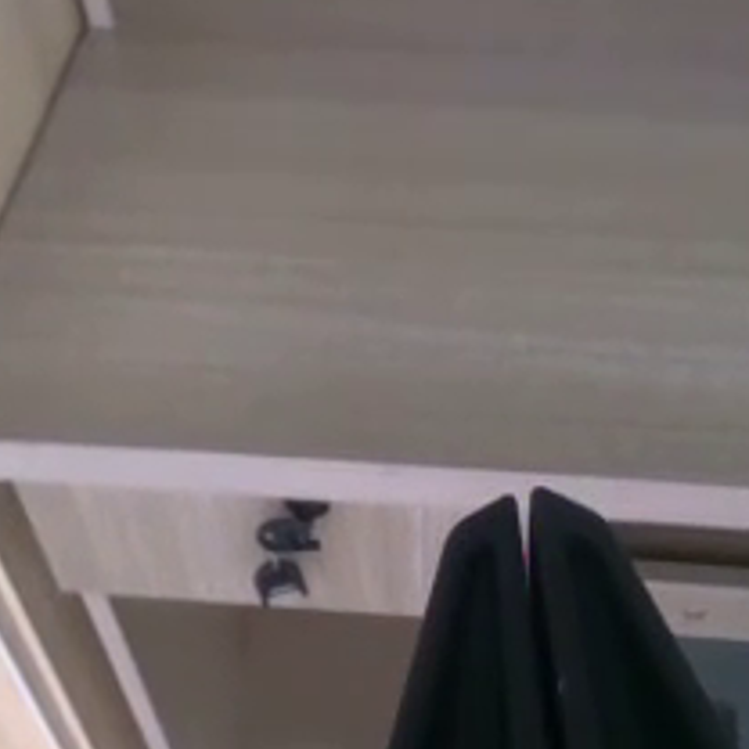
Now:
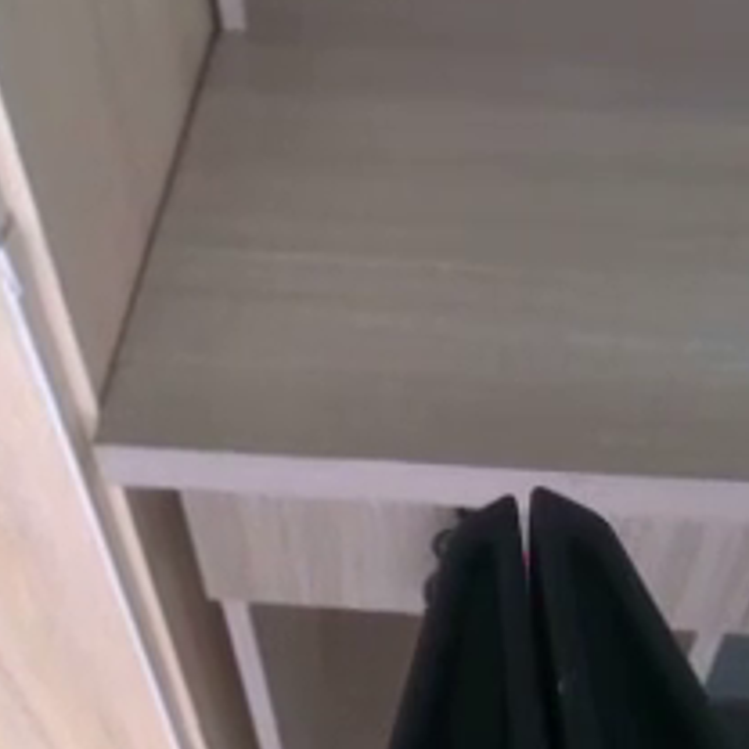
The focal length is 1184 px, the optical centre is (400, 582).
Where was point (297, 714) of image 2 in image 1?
[191, 709]
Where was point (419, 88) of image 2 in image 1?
[277, 86]
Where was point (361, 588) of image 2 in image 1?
[207, 580]
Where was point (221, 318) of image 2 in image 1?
[53, 311]
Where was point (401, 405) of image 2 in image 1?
[221, 397]
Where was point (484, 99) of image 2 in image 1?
[340, 96]
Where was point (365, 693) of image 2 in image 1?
[278, 690]
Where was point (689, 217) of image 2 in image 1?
[529, 213]
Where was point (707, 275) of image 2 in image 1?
[539, 270]
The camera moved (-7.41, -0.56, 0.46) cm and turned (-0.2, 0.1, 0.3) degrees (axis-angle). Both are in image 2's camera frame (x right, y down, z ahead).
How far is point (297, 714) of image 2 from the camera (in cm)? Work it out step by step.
Same point in image 1: (191, 709)
Lens distortion: small
With the camera's turn undone = (191, 709) rotated by (0.2, -0.1, -0.3) degrees = (190, 706)
Shift in x = 190 - 297 = -107 px
Pixels from centre = 190 - 400 = -210 px
Depth = (focal length × move right - pixels from centre × move ahead) / shift = (1184 × (-7.41) - (-210) × 0.46) / (-107) = (-8773.44 - (-96.6)) / (-107) = -8676.84 / (-107) = 81.1 cm
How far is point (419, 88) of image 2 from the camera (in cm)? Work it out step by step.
Same point in image 1: (277, 86)
Lens distortion: small
With the camera's turn undone = (277, 86) rotated by (0.2, -0.1, -0.3) degrees = (272, 82)
Shift in x = 272 - 419 = -147 px
Pixels from centre = 272 - 400 = -128 px
Depth = (focal length × move right - pixels from centre × move ahead) / shift = (1184 × (-7.41) - (-128) × 0.46) / (-147) = (-8773.44 - (-58.88)) / (-147) = -8714.56 / (-147) = 59.3 cm
